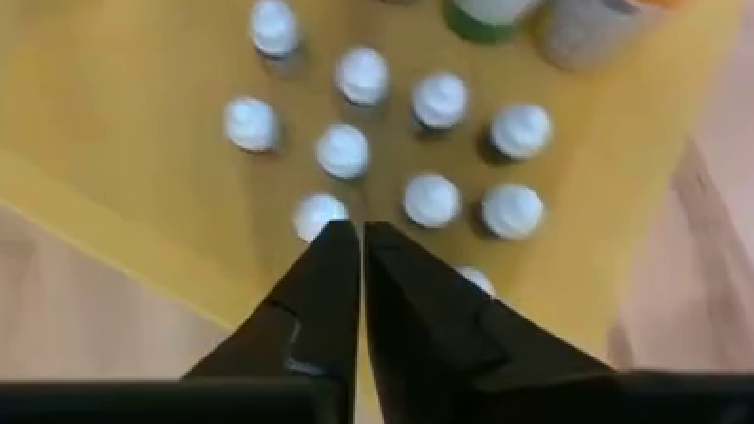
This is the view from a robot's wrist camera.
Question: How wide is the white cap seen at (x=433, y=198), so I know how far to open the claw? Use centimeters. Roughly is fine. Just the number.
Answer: 2

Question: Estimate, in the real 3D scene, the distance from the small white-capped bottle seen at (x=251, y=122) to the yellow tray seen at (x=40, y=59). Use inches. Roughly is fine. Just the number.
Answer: 4

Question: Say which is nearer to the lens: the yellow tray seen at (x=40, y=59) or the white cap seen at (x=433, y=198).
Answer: white cap

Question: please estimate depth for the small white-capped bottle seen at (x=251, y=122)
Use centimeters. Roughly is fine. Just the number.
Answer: 21

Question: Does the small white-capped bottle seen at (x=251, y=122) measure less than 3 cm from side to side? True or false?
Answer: True

